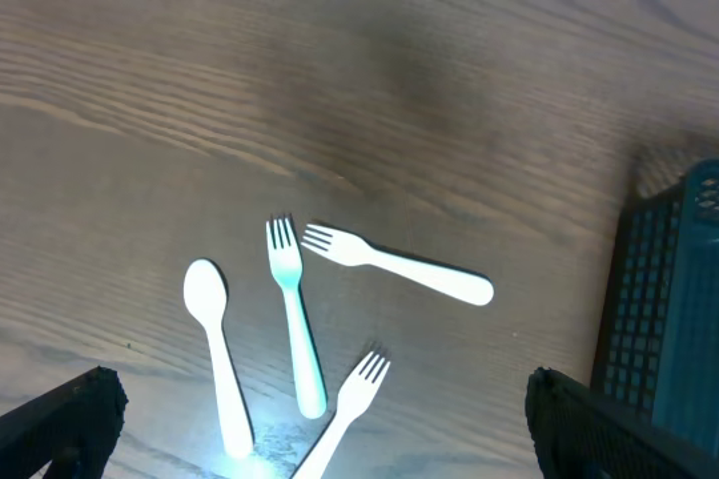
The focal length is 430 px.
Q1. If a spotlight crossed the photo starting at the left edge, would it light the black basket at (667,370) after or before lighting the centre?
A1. after

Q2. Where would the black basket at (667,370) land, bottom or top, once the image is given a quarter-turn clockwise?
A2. bottom

